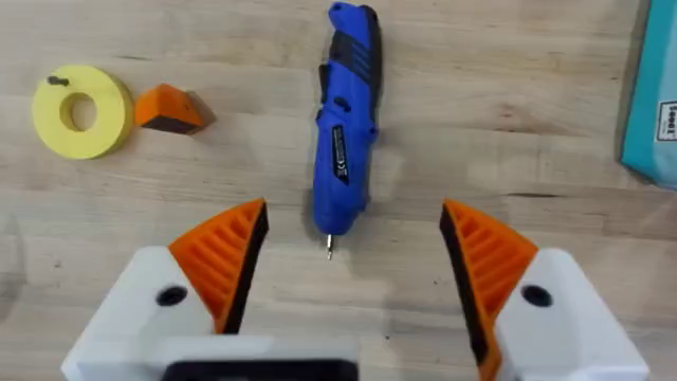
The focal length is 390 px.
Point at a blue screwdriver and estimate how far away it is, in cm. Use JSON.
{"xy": [351, 72], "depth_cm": 33.2}
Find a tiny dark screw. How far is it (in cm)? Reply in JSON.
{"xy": [53, 79], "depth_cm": 34.9}
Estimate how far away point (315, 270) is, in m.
0.380
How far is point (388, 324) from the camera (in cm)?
38.1
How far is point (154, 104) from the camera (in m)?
0.293
